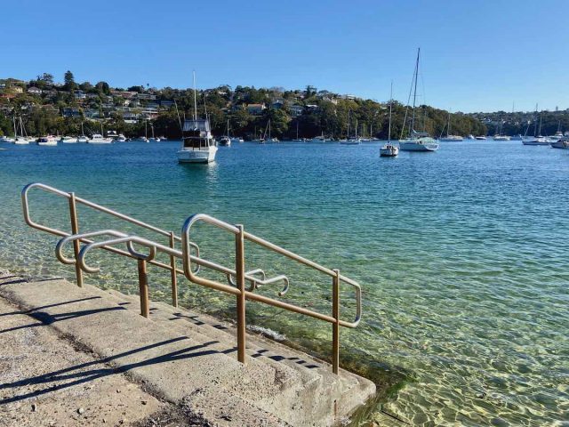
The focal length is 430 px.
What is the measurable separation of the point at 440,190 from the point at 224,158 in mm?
48170

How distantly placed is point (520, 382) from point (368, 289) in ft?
11.6

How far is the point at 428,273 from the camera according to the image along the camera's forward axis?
383 inches

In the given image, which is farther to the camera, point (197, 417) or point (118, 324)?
point (118, 324)

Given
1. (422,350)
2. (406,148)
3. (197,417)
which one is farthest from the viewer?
(406,148)

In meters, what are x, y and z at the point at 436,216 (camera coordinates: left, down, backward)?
(-6.46, 0.13, -18.47)

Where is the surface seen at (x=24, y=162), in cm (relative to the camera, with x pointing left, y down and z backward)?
(3488, -686, -5809)

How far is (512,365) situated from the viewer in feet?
18.6

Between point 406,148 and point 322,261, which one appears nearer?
point 322,261

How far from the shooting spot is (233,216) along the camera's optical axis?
59.0ft

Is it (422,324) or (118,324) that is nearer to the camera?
(118,324)

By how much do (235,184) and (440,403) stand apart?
28.5m

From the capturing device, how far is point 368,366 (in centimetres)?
549

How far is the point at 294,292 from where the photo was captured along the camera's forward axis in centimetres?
830

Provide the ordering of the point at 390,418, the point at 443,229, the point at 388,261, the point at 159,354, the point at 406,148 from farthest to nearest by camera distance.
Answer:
the point at 406,148, the point at 443,229, the point at 388,261, the point at 390,418, the point at 159,354

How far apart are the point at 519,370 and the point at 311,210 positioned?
14310 mm

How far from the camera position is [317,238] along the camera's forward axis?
13375mm

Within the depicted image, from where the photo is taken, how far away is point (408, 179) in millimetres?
38375

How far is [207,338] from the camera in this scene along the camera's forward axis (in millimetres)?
4402

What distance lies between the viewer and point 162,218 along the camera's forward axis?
17.0 meters

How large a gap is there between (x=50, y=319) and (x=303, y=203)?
59.6 feet

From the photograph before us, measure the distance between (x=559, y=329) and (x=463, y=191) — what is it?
933 inches

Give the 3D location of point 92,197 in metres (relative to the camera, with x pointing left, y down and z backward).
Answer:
(10.74, -0.87, -24.17)
